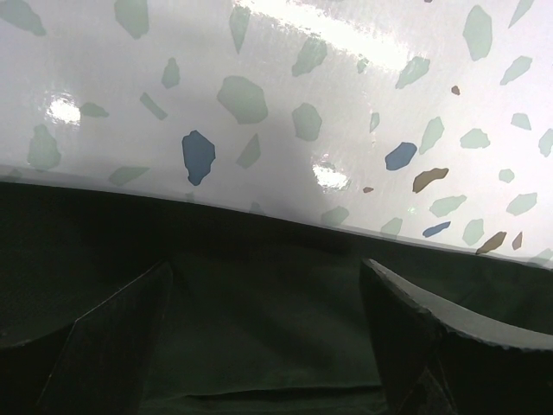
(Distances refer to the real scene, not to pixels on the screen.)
distance from the spot at pixel (232, 55) to the spot at pixel (379, 61) is roughly 56mm
The z-distance from the camera to the spot at pixel (304, 223) is 157mm.
The estimated distance from the spot at pixel (304, 223) to the spot at pixel (334, 137) is 42mm.
The photo places the spot at pixel (242, 112) at a depth of 125mm.
The vector from the spot at pixel (242, 112) to the spot at pixel (507, 102) has a length of 121mm.
